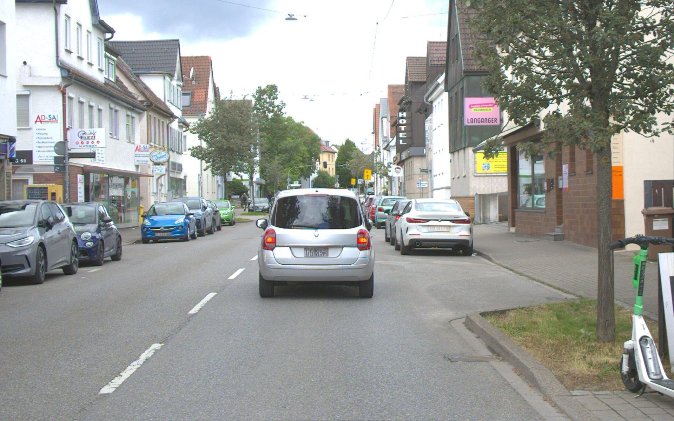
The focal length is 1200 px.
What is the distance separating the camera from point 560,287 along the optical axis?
66.4ft

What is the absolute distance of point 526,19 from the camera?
38.5ft

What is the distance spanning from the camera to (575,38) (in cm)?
1095

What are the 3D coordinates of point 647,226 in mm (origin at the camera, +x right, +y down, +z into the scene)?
(7071, 444, 27237)

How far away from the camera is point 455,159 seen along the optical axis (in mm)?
66029

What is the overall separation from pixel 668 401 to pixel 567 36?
11.7 feet

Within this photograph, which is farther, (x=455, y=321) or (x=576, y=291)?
(x=576, y=291)

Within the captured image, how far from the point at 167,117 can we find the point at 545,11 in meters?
55.8

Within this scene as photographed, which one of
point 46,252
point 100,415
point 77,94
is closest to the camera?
point 100,415

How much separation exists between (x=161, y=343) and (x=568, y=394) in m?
4.95

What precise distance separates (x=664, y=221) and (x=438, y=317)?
10131mm

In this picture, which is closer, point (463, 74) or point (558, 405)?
point (558, 405)

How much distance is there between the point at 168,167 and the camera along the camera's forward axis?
63.4m

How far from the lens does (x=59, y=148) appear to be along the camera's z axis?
141 feet

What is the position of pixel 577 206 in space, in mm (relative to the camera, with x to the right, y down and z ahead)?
(6453, 5, 32026)

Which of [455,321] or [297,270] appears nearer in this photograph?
[455,321]

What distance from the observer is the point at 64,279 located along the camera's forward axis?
2371 cm

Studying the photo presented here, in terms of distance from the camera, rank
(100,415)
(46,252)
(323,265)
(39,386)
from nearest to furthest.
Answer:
(100,415) < (39,386) < (323,265) < (46,252)

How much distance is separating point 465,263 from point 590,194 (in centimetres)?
478

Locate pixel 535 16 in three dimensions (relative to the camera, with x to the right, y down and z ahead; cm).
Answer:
(207, -195, 1241)

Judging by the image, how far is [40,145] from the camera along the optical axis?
43.0 m

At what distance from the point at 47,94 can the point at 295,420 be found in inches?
1443

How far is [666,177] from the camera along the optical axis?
1073 inches
